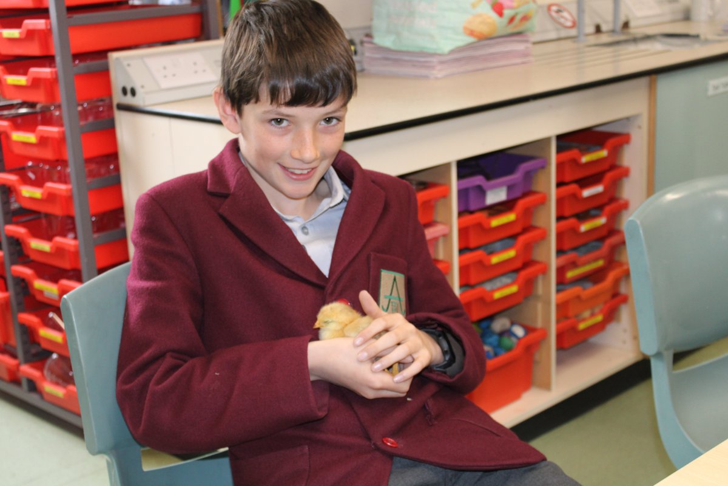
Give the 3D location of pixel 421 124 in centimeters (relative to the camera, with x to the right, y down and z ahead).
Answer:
(12, -24, 174)

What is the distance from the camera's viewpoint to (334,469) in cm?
108

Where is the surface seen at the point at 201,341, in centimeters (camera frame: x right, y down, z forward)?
(-21, 13, 110)

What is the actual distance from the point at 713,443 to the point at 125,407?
0.87 meters

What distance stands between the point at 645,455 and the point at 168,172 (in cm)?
137

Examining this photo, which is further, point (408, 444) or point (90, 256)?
point (90, 256)

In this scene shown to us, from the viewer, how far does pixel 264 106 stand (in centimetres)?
112

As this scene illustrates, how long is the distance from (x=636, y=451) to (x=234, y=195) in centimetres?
147

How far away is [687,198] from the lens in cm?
130

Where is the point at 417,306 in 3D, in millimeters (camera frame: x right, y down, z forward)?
(81, 96, 1282)

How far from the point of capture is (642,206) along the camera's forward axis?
1.27 metres

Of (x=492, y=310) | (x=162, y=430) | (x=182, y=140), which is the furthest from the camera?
(x=492, y=310)

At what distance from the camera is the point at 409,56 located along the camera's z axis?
2.35 meters

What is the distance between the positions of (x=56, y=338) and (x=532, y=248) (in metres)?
1.29

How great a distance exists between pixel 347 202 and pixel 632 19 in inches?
100

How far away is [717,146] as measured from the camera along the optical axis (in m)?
2.55

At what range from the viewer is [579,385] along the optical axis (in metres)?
2.36

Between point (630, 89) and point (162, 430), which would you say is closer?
point (162, 430)

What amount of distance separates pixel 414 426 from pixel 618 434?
1296 millimetres

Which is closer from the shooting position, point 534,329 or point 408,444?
point 408,444

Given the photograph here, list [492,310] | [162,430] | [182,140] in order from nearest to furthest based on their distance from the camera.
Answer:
[162,430], [182,140], [492,310]

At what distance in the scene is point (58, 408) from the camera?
2.35 metres

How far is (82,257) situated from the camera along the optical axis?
2.07 m
